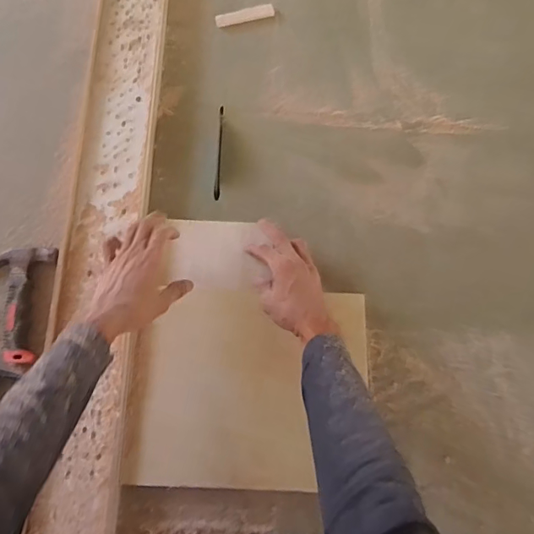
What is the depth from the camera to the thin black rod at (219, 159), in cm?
74.3
